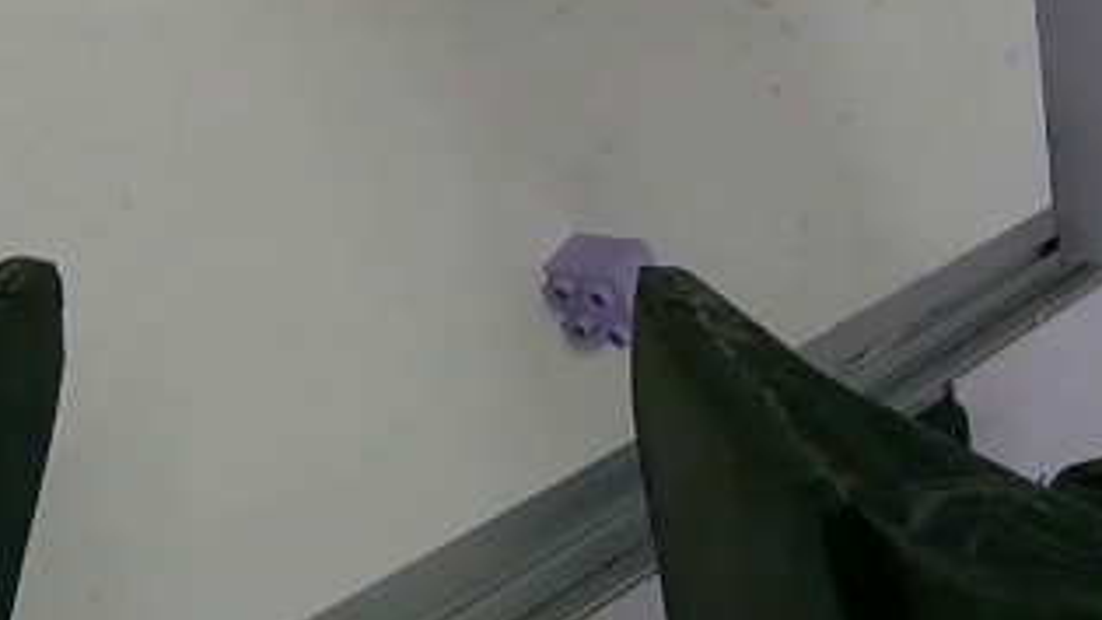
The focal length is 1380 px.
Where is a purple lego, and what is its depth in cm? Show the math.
Pixel: (592, 274)
Opposite edges: (592, 343), (603, 235)
Size in pixels = √((603 − 592)² + (343 − 235)²) = 109 px
True size ≈ 3.7 cm
Depth = focal length × true size / size in pixels = 1380 × 3.7 / 109 = 46.8 cm
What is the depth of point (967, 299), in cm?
66.6
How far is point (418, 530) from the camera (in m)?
0.428
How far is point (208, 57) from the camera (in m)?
0.376
